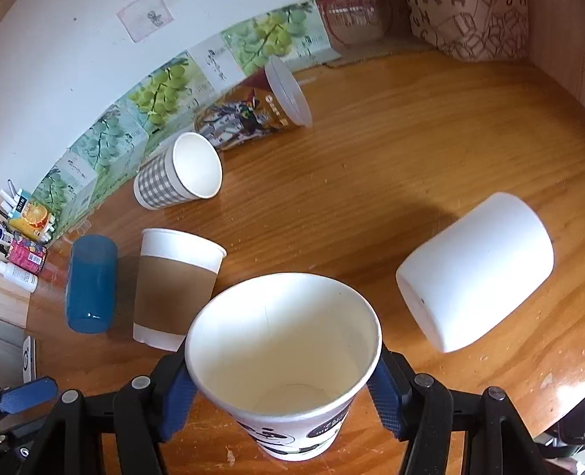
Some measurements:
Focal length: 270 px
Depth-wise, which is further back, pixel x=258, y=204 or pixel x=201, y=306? Pixel x=258, y=204 is more distant.
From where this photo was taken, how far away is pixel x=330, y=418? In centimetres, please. The camera is 7.1 centimeters from pixel x=330, y=418.
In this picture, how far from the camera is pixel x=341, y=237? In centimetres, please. 20.1 centimeters, roughly.
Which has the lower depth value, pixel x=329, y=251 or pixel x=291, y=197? Pixel x=329, y=251, I think.
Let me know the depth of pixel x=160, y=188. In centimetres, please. It's 23.8 centimeters away.
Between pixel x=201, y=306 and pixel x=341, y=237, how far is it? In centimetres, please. I'd say 11.6 centimeters.
